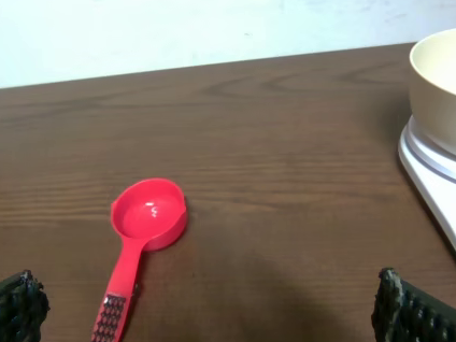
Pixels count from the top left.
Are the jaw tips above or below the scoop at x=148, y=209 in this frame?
The jaw tips appear below the scoop at x=148, y=209 in the frame.

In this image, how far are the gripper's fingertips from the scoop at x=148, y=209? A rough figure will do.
About 0.24 m straight-line.

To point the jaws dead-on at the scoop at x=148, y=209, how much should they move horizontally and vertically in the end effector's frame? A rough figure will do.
You'd move 0.06 m left and 0.10 m down.

